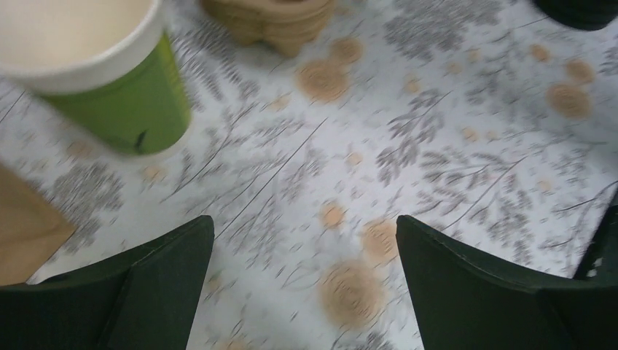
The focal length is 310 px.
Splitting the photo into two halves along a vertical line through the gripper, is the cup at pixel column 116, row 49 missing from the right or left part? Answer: Right
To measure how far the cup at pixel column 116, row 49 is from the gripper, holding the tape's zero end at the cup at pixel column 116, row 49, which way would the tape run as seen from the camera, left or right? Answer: Right
